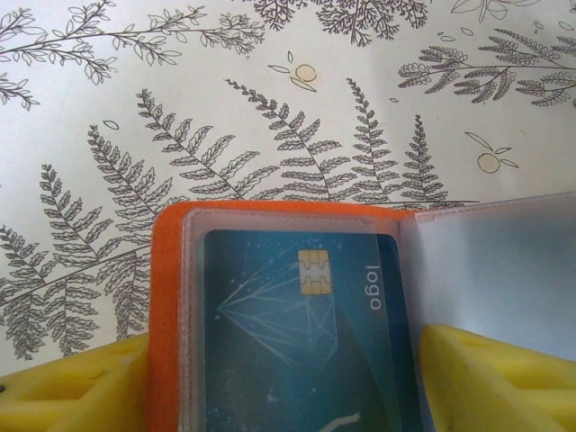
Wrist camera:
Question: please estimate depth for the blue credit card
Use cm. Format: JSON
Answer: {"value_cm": 8.1}

